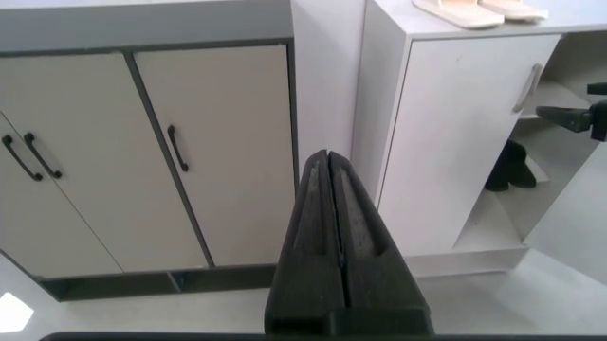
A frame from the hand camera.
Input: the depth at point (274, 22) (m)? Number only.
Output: 0.457
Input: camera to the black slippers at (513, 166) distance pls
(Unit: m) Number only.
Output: 0.746
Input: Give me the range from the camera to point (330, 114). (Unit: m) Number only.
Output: 0.815
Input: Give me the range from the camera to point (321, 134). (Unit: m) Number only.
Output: 0.854
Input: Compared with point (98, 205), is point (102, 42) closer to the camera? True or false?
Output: true
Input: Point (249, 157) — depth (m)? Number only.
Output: 0.558
